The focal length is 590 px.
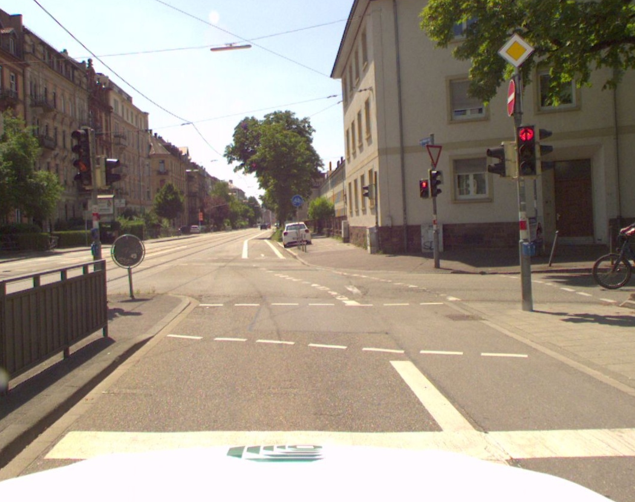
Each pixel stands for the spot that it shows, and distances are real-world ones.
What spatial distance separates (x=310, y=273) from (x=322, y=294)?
17.6 ft

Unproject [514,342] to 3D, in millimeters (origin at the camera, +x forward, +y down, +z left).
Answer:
(7679, 1116, -2426)

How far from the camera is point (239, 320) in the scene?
9.37m

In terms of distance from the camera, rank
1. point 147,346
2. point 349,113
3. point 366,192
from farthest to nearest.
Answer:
1. point 349,113
2. point 366,192
3. point 147,346

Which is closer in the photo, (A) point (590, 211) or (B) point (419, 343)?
(B) point (419, 343)

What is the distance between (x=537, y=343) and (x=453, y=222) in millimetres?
15510

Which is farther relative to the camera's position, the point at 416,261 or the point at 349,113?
the point at 349,113

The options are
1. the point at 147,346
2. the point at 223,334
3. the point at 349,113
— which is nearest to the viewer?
the point at 147,346

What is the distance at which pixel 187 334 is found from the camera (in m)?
8.16

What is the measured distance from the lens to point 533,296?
11.7 metres

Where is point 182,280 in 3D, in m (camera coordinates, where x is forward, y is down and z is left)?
(15.74, 0.79, 3.75)

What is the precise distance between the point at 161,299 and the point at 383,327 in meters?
4.79

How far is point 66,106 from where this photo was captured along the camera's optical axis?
2293 inches

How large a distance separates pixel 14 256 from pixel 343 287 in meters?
28.2

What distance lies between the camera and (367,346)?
24.7 ft

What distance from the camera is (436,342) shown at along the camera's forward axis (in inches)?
303

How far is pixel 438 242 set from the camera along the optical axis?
2270 cm

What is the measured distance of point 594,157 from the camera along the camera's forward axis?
21426mm

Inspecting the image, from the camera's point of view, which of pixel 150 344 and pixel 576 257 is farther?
pixel 576 257

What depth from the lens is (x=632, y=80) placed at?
66.4 ft

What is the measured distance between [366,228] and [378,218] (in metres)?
3.57

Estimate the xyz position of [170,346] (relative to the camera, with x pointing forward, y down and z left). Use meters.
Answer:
(7.34, 1.19, 1.89)

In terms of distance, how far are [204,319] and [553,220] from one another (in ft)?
53.5
